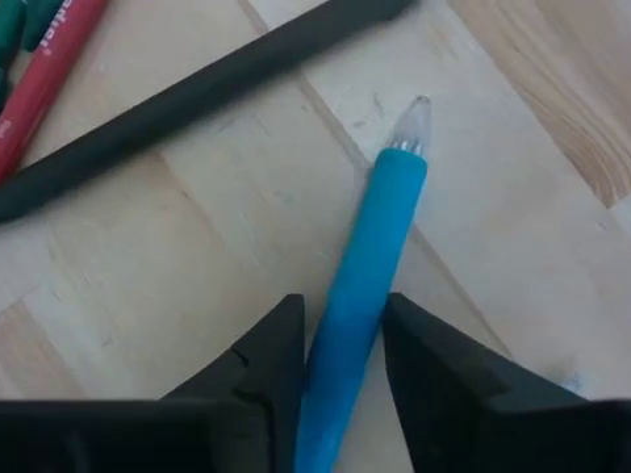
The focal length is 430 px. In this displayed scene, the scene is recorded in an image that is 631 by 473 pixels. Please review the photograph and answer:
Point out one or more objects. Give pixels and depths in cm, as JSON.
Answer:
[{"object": "blue pen", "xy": [360, 281], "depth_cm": 9.3}, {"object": "black pen", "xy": [184, 111], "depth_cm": 9.8}]

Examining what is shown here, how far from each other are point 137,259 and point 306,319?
0.135ft

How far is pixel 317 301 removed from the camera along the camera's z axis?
0.321 feet

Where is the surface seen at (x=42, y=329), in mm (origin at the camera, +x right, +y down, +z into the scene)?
(-62, 21, 95)

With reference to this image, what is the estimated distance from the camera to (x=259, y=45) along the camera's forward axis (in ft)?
0.323

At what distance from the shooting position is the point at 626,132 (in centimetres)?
10.2

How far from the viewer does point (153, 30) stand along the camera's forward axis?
98mm

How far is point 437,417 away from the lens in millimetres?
72

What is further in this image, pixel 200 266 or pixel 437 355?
pixel 200 266

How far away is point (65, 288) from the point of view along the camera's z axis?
0.095 metres

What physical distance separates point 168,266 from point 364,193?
4.8 centimetres

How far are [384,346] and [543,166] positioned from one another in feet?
0.185

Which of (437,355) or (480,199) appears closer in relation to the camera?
(437,355)

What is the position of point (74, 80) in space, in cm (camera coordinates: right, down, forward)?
(-5.6, -3.6, 9.7)

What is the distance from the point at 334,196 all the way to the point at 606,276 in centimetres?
6.6

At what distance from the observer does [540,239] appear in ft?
0.330

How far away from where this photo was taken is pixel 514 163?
101mm
